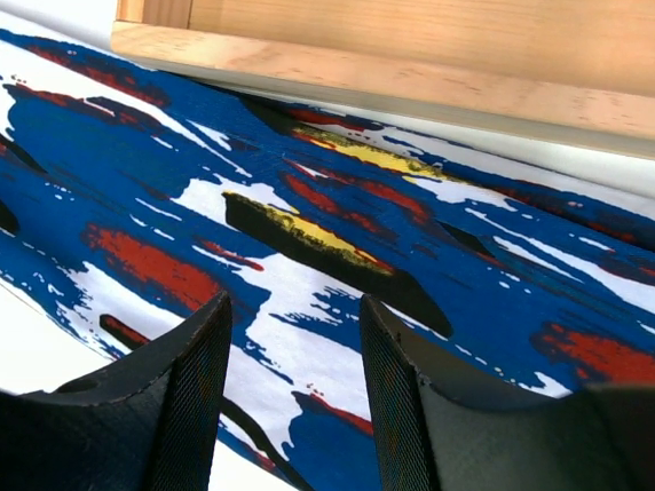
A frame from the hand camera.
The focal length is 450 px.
Prompt: Splitting the image down the middle and listing items per half, on which half's list, right or left, does the wooden tray at (555,58) not appear?
Response: left

Prompt: Is the claim 'the fabric at (120,192) is not on the left side of the photo' correct?
Response: no

Prompt: Would a person facing the camera need to reach to their left to get the wooden tray at (555,58)?
Response: yes

Prompt: As a diptych made by cutting this image in two, which panel omits the part of the fabric at (120,192), left or right?
Response: right

